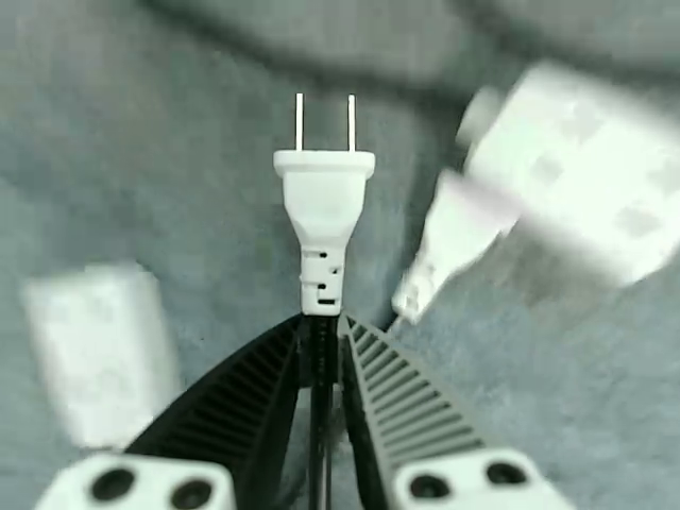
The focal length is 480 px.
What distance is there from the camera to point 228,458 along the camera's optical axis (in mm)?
83

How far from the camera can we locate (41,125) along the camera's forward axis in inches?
6.26

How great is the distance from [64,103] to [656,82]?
0.184 meters

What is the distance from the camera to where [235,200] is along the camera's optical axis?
157 millimetres

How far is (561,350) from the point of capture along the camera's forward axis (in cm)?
14.2

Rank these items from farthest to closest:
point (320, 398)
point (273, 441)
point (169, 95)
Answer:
point (169, 95)
point (320, 398)
point (273, 441)

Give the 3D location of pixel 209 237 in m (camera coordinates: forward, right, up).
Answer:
(0.158, -0.040, 0.004)

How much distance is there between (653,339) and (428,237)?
0.071m

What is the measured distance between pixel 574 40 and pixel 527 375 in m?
0.100

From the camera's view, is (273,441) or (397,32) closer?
(273,441)

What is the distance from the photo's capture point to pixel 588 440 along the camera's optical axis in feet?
0.461

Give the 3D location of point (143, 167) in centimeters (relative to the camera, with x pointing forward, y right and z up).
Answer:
(16.0, -6.2, 2.7)

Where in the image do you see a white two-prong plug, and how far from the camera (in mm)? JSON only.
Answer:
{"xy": [323, 207], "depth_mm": 117}

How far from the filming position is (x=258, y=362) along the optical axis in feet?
0.357

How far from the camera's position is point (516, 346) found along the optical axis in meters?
0.143

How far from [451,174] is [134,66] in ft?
0.355

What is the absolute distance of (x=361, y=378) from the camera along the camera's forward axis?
4.01 inches

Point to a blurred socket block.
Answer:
(574,170)

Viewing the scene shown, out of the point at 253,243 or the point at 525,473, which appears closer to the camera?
the point at 525,473
